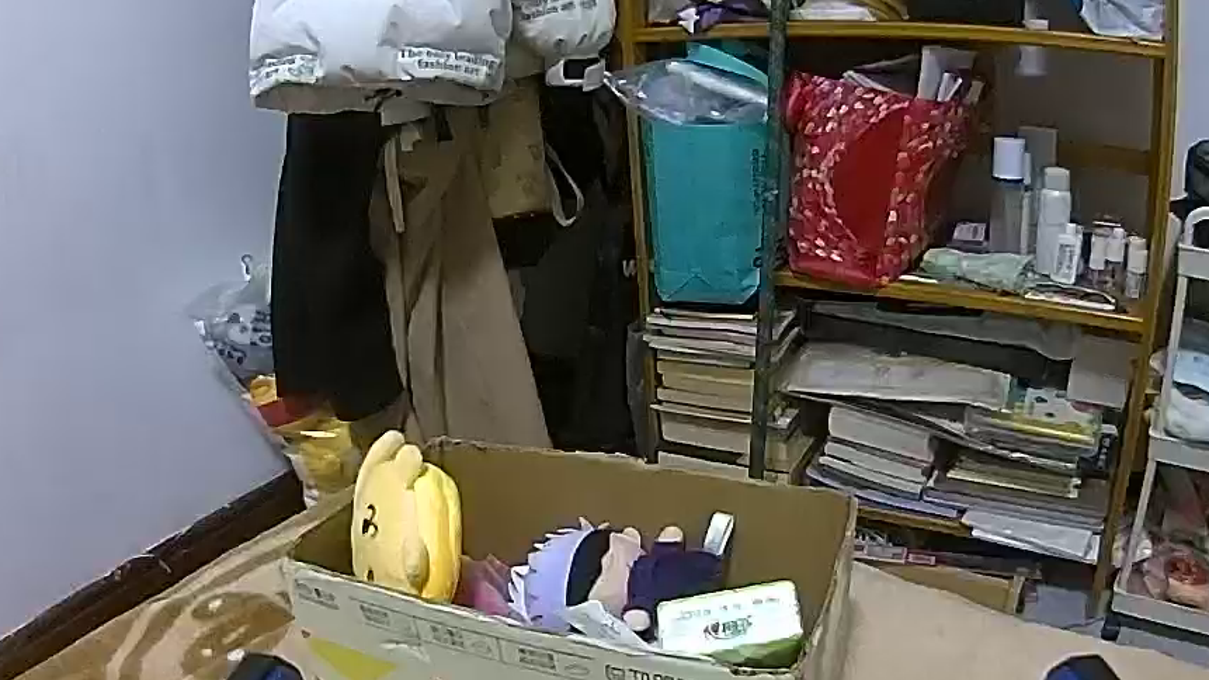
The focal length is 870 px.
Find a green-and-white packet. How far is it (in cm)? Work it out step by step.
Location: (730, 623)
Edge pixels: (656, 624), (802, 624)
Span in the image = 802 - 656 = 146 px
Real span ≈ 5.5 cm
Distance = focal length · real span / span in the image = 870 · 5.5 / 146 = 32.8 cm
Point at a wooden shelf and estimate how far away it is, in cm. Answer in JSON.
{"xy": [972, 34], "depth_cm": 87.6}
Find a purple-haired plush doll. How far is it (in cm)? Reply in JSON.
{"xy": [580, 571], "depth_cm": 42.9}
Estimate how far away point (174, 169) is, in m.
1.123
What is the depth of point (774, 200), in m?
1.031
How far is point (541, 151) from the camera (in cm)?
118.8
